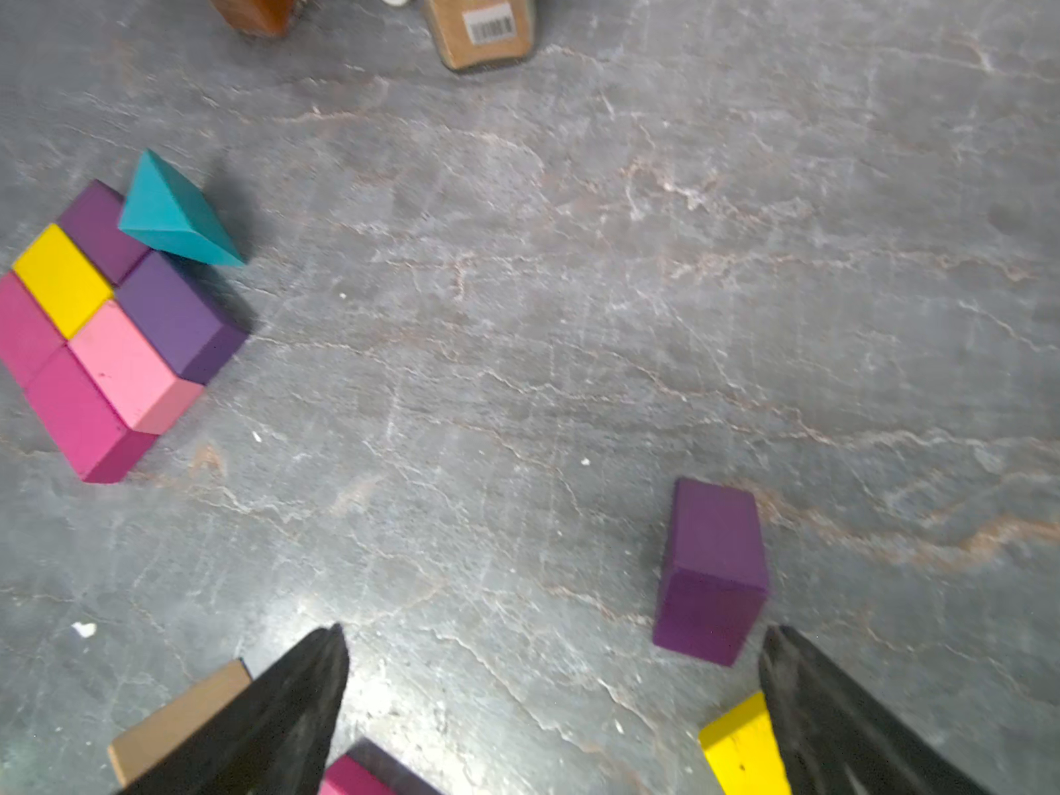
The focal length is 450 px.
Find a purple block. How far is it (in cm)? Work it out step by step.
Position in the image: (715, 583)
Edge pixels: (664, 565), (768, 581)
Span in pixels = √((768 − 664)² + (581 − 565)²) = 105 px
Real span ≈ 3.1 cm
Depth = focal length × real span ÷ span in pixels = 450 × 3.1 ÷ 105 = 13.3 cm
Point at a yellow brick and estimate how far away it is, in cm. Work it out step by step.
Position in the image: (57, 271)
Edge pixels: (38, 301), (86, 258)
Span in pixels = √((86 − 38)² + (301 − 258)²) = 64 px
Real span ≈ 3.1 cm
Depth = focal length × real span ÷ span in pixels = 450 × 3.1 ÷ 64 = 21.8 cm
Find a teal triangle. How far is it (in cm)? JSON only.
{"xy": [167, 213], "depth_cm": 20.1}
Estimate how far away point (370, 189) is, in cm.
22.4
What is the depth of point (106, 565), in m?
0.200
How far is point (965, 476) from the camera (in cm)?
16.1
